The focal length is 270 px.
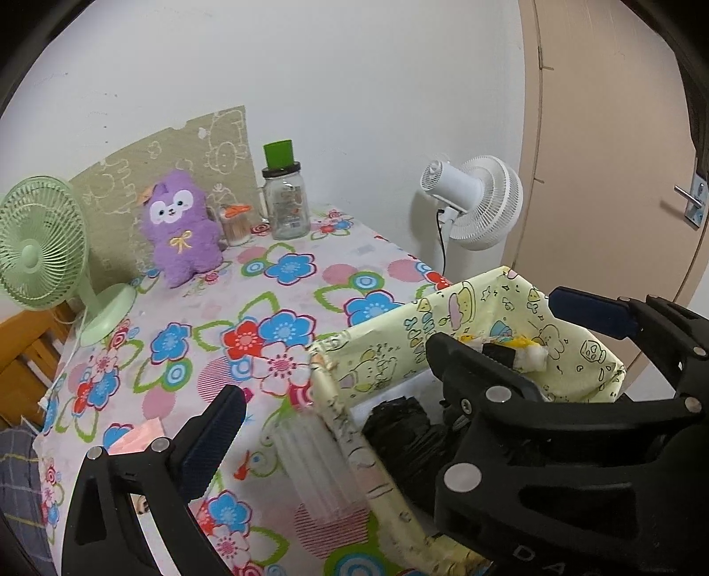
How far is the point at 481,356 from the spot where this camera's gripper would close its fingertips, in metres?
0.066

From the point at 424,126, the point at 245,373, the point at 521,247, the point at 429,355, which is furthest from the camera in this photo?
the point at 521,247

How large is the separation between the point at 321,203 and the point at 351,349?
0.550 metres

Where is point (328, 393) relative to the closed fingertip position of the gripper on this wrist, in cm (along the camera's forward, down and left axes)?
(1.3, 1.1, 1.6)

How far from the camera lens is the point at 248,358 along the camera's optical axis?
0.291 m

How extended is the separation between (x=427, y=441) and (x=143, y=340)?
0.406 meters

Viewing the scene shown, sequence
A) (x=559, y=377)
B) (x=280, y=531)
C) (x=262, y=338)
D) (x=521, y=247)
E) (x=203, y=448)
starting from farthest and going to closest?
(x=521, y=247), (x=262, y=338), (x=559, y=377), (x=280, y=531), (x=203, y=448)

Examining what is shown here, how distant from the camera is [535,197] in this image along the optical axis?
0.900 m

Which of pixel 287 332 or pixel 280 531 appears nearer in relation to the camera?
pixel 280 531

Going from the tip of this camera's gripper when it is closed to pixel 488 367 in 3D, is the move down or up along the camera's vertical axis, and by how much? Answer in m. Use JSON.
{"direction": "up", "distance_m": 0.017}

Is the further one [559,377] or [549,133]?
[549,133]

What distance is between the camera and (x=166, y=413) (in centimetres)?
23.3

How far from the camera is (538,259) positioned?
102.1 cm

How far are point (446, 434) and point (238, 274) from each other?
1.293 ft

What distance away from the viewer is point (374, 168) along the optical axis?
661 millimetres

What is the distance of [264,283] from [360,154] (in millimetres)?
443

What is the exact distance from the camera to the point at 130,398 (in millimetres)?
243

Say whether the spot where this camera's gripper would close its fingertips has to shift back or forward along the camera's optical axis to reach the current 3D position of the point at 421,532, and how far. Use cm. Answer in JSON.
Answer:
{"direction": "back", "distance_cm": 4.3}

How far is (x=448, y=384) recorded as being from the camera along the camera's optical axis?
8.2 centimetres

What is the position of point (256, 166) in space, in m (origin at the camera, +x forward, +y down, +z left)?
(0.509, -0.313, 0.220)

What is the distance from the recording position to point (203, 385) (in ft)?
0.862

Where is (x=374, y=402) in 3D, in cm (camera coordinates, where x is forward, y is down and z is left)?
(22.7, 8.1, -1.5)

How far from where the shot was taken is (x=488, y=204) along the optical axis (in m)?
0.613

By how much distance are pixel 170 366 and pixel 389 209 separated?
2.276 feet

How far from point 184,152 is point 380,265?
46.0 centimetres

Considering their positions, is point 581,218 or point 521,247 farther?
point 521,247

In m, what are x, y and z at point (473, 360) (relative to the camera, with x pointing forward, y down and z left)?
(0.082, 0.017, -0.038)
